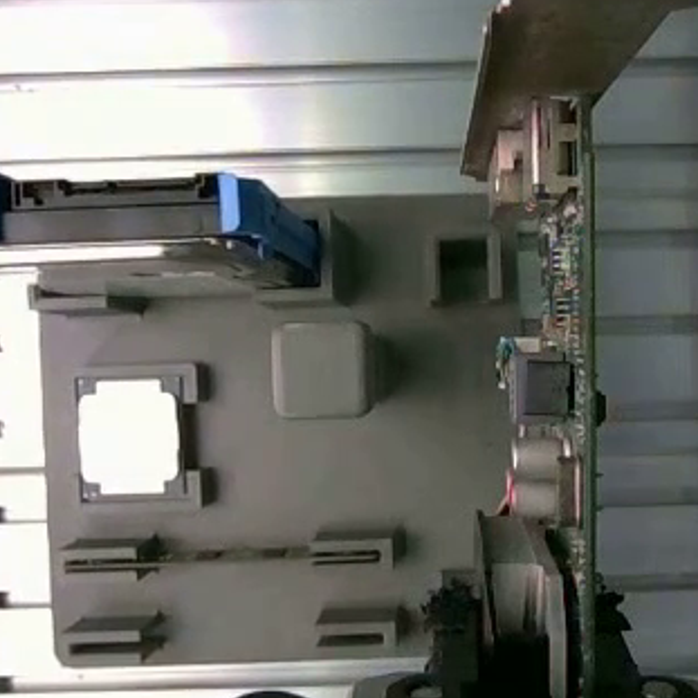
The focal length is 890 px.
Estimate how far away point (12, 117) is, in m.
0.408
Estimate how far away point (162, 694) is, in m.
0.410
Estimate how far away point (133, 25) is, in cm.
40.7
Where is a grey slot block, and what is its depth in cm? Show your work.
Location: (115, 638)
Opposite edges: (61, 641), (162, 637)
Span in the image = √((162 − 61)² + (641 − 637)²) = 101 px
Physical span ≈ 4.2 cm
Distance = focal length × physical span ÷ span in the image = 890 × 4.2 ÷ 101 = 37.0 cm
